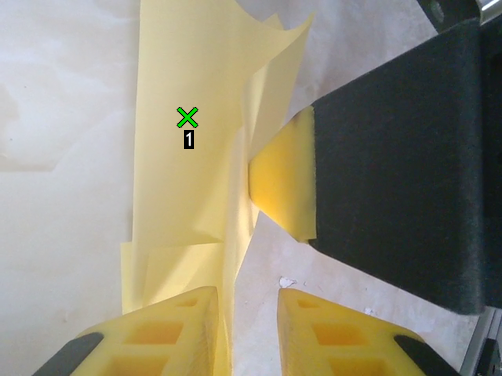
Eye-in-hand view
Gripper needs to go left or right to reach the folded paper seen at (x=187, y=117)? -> left
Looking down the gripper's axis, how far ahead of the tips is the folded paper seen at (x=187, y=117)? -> Roughly 4.5 centimetres ahead of the tips.
